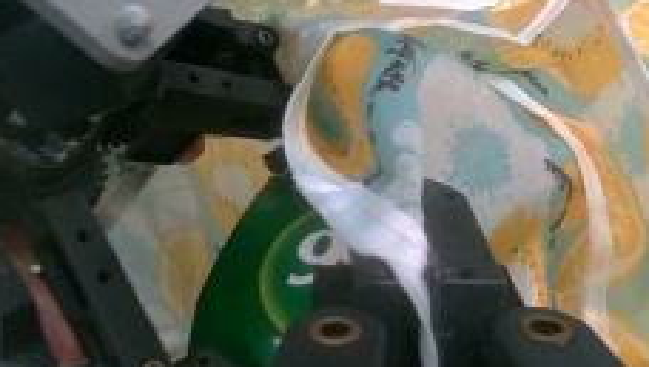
Q1. Which one is farther, camera-wise: the surface at (29,98) or the green box at (263,268)?
A1. The green box at (263,268) is farther.

Q2. How far away from the viewer does the surface at (237,83) sit (cm)?
A2. I'd estimate 18.0 cm.

Q3. Roughly how far is the surface at (12,109) from the green box at (263,268) in the actual scene (cm)?
A3. Estimated: 7.0 cm.

Q4. depth from camera for the surface at (12,109)
Answer in cm.
A4. Maybe 13.4 cm.

Q5. What's the depth of the surface at (146,354) in this frame (cm)?
A5. I'd estimate 13.7 cm.

Q6. Between the surface at (29,98) and the surface at (72,302), what's the distance (cm)?
A6. Estimated: 4.7 cm.

Q7. Depth of the surface at (72,302) from the viewer (cm)?
A7. 14.2 cm from the camera.

Q8. depth from camera for the surface at (414,325)
Answer in cm.
A8. Around 8.2 cm.

